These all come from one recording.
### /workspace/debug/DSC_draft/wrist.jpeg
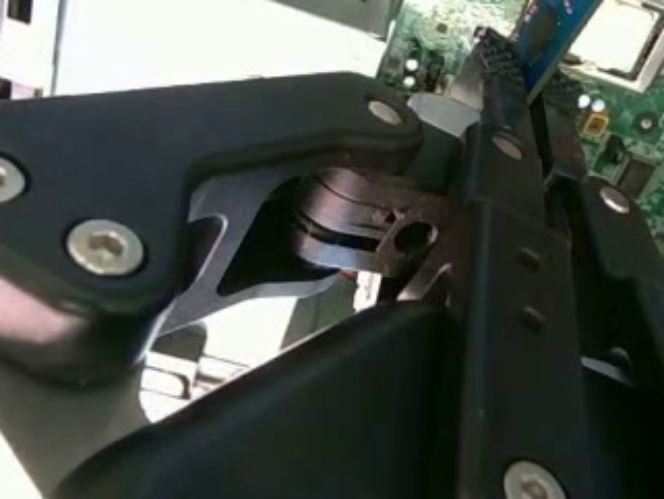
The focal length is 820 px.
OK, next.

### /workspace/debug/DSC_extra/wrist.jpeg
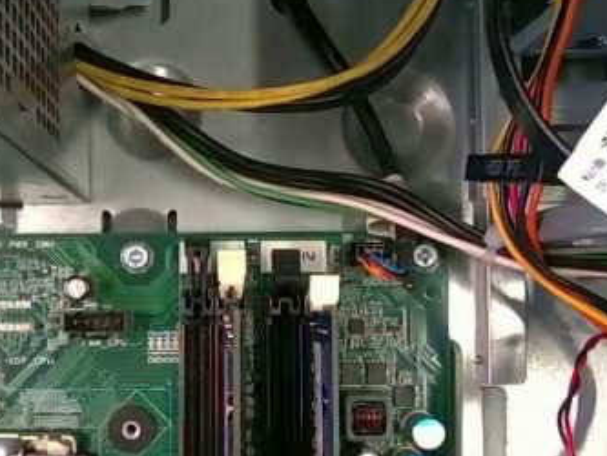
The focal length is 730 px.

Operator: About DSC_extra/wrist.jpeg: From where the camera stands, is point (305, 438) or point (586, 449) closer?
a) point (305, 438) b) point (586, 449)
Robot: a
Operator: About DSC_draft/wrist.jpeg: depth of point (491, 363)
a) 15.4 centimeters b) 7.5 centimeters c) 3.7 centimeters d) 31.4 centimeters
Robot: b
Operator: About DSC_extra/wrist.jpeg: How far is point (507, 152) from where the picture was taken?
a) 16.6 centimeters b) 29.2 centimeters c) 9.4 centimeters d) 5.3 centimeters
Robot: a
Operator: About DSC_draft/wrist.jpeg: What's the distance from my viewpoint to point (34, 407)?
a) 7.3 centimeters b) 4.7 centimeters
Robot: a
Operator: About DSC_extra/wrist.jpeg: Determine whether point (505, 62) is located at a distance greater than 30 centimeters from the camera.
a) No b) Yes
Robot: a
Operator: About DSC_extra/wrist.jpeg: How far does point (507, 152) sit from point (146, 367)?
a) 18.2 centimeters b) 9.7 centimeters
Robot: b
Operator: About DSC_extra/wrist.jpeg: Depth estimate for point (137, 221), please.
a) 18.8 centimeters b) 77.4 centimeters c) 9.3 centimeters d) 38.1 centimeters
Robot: a
